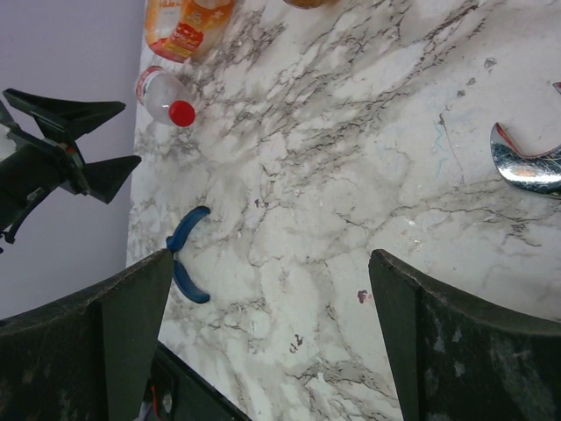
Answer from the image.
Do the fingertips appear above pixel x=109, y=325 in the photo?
yes
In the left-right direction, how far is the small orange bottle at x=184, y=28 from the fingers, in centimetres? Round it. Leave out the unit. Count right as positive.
-11
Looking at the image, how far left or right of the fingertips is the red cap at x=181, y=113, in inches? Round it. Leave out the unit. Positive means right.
-5
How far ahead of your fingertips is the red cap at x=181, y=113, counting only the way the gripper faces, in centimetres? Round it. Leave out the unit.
30
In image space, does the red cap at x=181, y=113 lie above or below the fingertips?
above
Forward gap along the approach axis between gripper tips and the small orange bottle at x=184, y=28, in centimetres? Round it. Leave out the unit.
35
